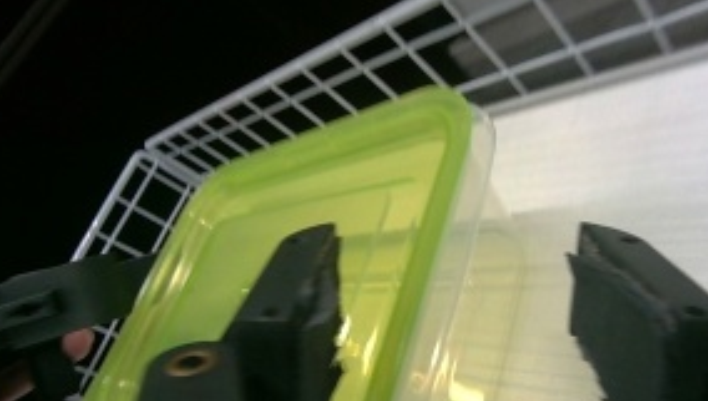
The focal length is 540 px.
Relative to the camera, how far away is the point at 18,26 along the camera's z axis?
1.055m

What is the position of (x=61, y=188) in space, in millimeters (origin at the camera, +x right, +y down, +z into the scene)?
(-537, -21, 1063)

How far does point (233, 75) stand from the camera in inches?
48.55

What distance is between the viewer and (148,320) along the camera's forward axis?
0.748 feet

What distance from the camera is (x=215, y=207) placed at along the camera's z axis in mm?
232

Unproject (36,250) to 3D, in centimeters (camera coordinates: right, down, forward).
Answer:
(-57.2, 9.3, 104.0)

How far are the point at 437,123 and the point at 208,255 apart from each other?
0.408 ft

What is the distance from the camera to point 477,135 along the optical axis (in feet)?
0.406

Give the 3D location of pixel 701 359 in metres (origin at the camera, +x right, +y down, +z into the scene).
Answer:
(0.045, 0.020, 0.064)

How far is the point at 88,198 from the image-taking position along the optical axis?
3.561ft

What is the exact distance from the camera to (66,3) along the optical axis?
108.9 cm

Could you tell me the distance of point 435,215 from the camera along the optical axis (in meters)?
0.117

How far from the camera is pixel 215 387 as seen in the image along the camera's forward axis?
6.5cm
